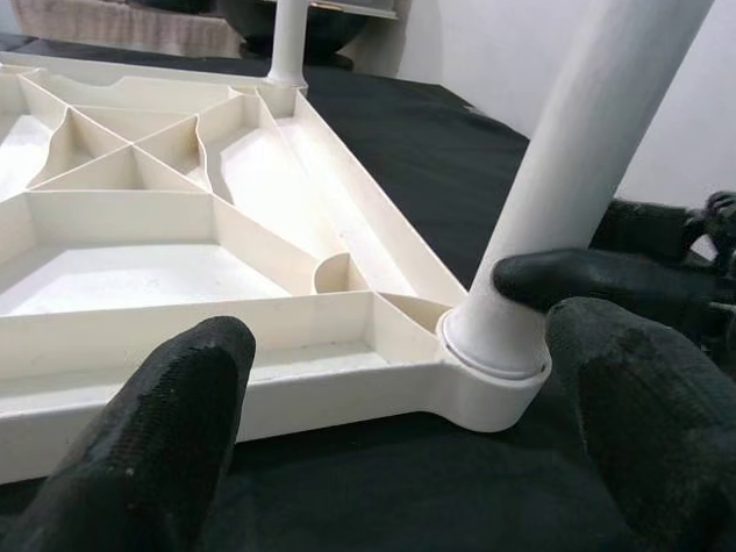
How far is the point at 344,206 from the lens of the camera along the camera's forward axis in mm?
388

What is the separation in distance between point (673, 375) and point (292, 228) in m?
0.28

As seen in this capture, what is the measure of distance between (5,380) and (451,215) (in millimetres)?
319

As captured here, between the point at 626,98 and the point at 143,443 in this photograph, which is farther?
the point at 626,98

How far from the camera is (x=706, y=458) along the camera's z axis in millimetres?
58

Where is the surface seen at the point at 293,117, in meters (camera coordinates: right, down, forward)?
(-0.090, -0.192, 0.572)

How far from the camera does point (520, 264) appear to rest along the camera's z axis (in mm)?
180

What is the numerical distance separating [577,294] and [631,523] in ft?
0.36

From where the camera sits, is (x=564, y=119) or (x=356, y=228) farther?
(x=356, y=228)

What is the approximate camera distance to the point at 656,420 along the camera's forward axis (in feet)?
0.21

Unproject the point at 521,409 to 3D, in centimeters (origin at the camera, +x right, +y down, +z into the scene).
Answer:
(7.2, 6.2, 21.9)

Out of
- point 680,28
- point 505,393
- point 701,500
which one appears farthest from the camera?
point 505,393

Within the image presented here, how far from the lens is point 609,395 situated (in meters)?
0.07

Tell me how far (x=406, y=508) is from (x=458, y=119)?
67.9 centimetres

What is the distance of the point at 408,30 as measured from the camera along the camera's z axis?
1056 millimetres

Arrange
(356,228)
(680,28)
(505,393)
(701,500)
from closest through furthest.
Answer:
(701,500) → (680,28) → (505,393) → (356,228)

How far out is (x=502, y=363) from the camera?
206 millimetres

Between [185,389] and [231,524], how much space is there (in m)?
0.12

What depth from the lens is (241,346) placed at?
0.302 ft

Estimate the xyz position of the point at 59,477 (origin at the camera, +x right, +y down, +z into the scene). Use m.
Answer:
(-0.038, 0.025, 0.057)

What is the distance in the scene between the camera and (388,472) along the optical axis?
0.19 m

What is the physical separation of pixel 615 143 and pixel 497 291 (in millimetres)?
68

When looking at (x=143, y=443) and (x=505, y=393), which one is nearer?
(x=143, y=443)
